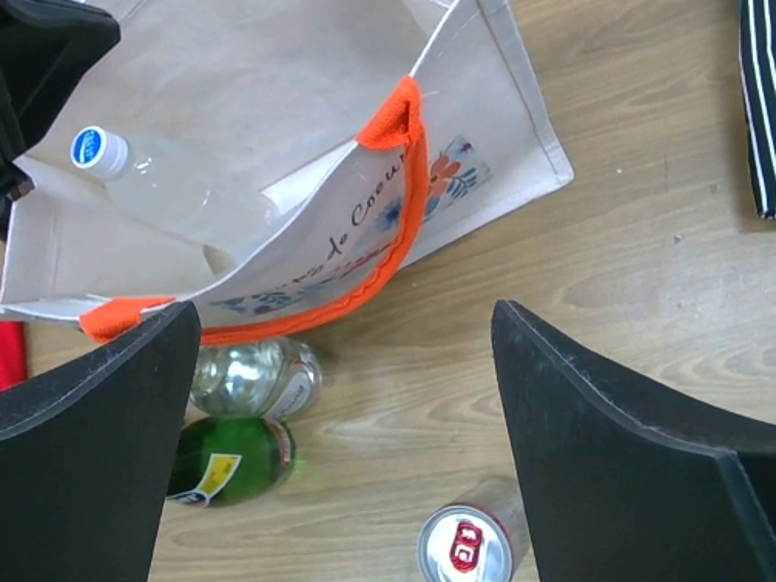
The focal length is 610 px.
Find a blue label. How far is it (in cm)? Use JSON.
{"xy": [87, 148], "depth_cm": 39.0}
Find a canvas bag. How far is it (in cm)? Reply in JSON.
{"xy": [278, 14], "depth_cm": 40.5}
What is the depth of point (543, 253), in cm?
47.9
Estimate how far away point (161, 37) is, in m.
0.387
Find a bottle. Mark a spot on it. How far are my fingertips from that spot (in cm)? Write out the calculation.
Where the fingertips would meet: pixel (342, 318), depth: about 14.9 cm
Bottle: pixel (230, 459), depth: about 42.2 cm
Ahead = object depth - fingertip depth = 42.2 - 14.9 = 27.3 cm
Right of the fingertips: about -8.9 cm
Down from the fingertips: about 13.5 cm
Total distance = sqrt(ahead^2 + right^2 + down^2) = sqrt(27.3^2 + (-8.9)^2 + 13.5^2) = 31.7 cm
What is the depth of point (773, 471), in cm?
4.6
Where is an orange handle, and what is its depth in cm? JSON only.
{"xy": [395, 127], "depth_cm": 28.4}
